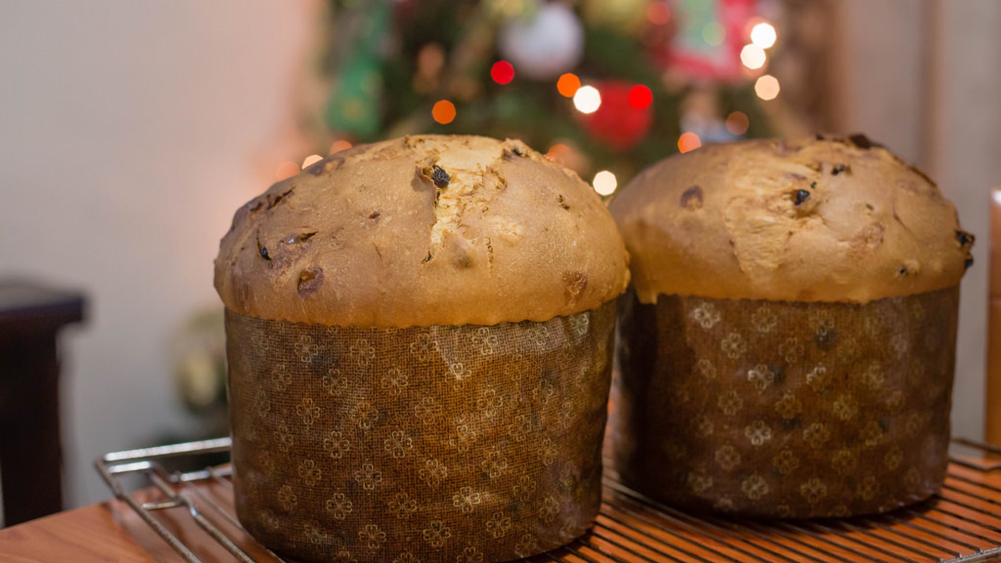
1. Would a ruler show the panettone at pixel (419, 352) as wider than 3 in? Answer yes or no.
Yes.
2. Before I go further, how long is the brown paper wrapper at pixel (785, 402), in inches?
6.6 in.
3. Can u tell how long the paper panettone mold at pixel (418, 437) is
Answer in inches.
6.5 in.
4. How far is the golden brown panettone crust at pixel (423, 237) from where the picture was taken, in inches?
24.4 in.
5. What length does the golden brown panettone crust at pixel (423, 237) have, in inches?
7.1 in.
